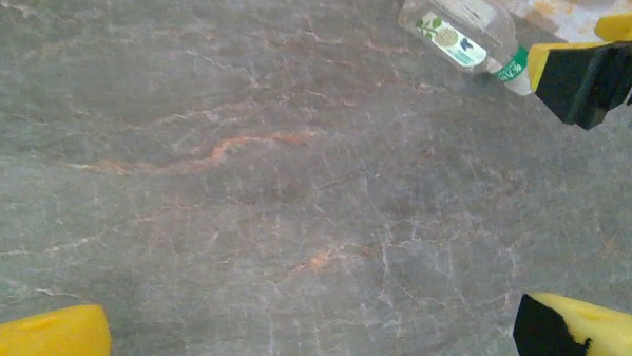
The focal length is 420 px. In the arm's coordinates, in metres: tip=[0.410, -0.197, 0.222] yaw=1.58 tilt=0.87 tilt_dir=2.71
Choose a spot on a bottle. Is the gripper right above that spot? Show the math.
Bottle: pixel (447, 13)
Going straight down, the gripper lands at: (174, 303)
Offset right in the picture ≈ 0.212 m
Offset up in the picture ≈ 0.249 m
Picture right, in the arm's axes = (cos(yaw), sin(yaw)) = (cos(1.58), sin(1.58)) = (-0.009, 1.000)
Picture up, in the arm's axes = (-sin(yaw), cos(yaw)) = (-1.000, -0.009)
Move = offset right × picture right + offset up × picture up = 0.212 × (-0.009, 1.000) + 0.249 × (-1.000, -0.009) = (-0.251, 0.210) m
Goal = tip + move = (0.410, -0.197) + (-0.251, 0.210) = (0.159, 0.013) m
Length of the move = √((-0.251)² + 0.210²) = 0.327 m
Lined up (within 0.02 m)? 0.327 ≥ 0.02, so no
